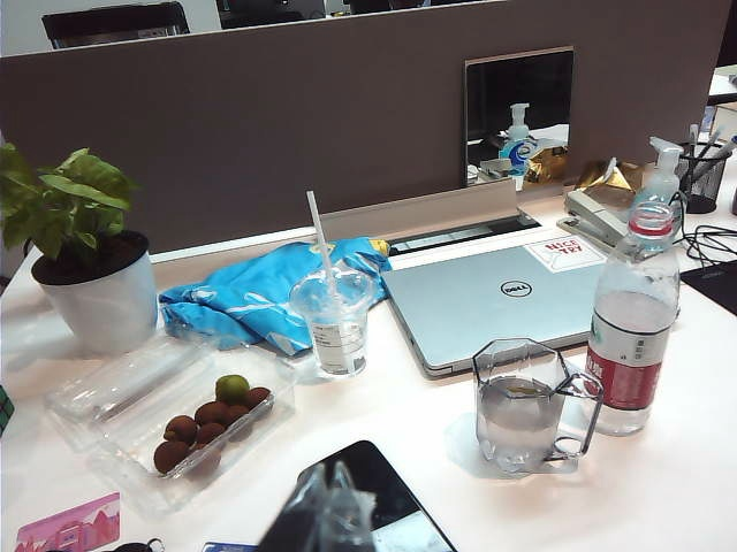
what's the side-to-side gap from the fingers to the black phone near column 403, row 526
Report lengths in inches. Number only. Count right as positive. 1.1
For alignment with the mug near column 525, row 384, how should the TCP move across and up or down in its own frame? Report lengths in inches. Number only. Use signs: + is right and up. 5.7, -9.7
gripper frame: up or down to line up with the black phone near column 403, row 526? down
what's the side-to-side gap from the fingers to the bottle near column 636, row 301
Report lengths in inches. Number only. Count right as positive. 8.6
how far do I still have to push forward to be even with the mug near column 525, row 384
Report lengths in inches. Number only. 12.5
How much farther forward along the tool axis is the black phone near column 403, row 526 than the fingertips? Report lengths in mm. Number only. 215
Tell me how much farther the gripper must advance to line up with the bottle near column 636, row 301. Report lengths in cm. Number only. 30.7
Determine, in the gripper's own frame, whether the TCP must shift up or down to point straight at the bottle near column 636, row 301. down
